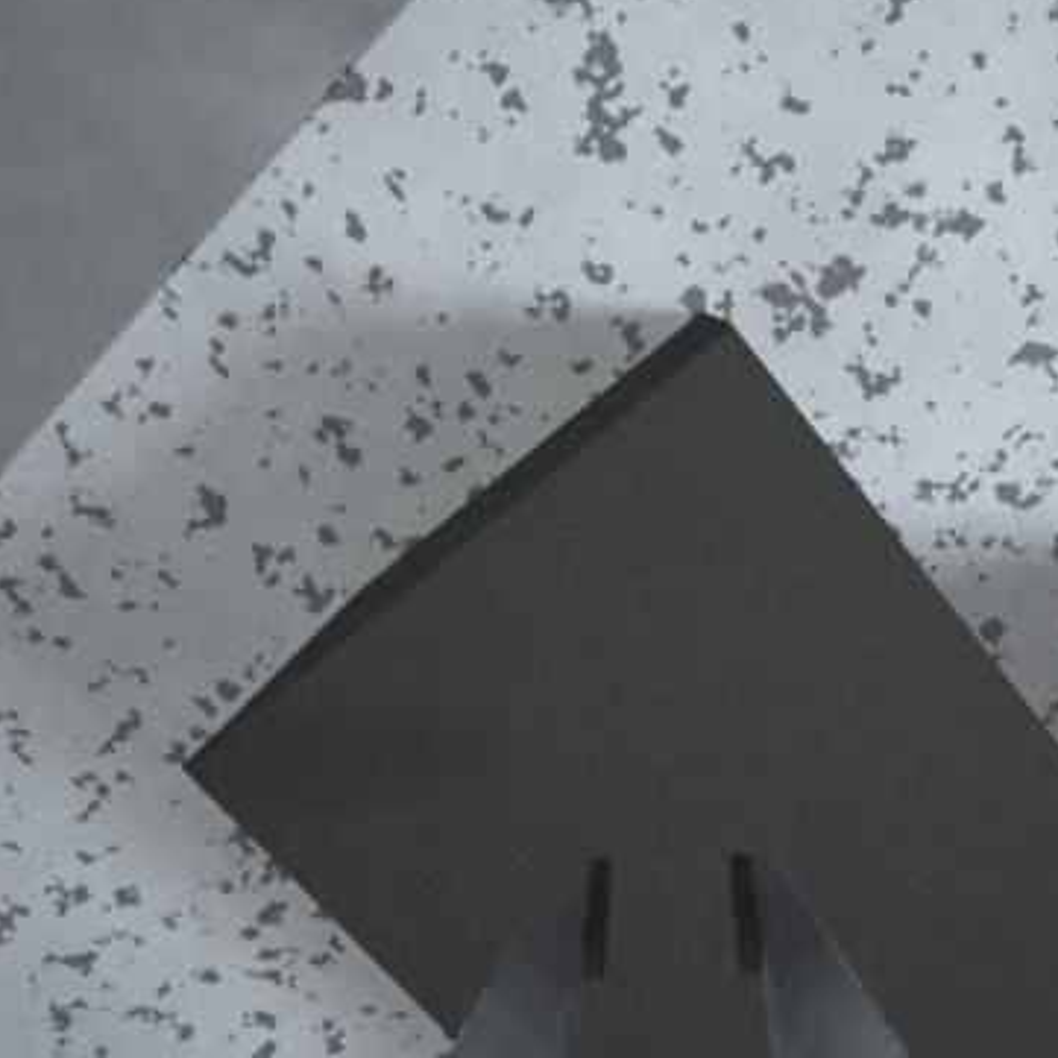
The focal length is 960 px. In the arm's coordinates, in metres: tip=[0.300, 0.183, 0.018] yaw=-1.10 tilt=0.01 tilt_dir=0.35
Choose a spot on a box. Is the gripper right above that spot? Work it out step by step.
Box: at (698, 728)
Where the gripper would land: (667, 733)
Gap right in the picture ≈ 0.006 m
Gap up in the picture ≈ 0.000 m
Picture right, in the arm's axes = (cos(yaw), sin(yaw)) = (cos(-1.10), sin(-1.10)) = (0.454, -0.891)
Picture up, in the arm's axes = (-sin(yaw), cos(yaw)) = (0.891, 0.454)
Move = gap right * picture right + gap up * picture up = 0.006 * (0.454, -0.891) + 0.000 * (0.891, 0.454) = (0.003, -0.005) m
Target = tip + move = (0.300, 0.183) + (0.003, -0.005) = (0.303, 0.178) m
Length of the move = sqrt(0.003^2 + (-0.005)^2) = 0.006 m
Lined up (within 0.02 m)? 0.006 < 0.02, so yes
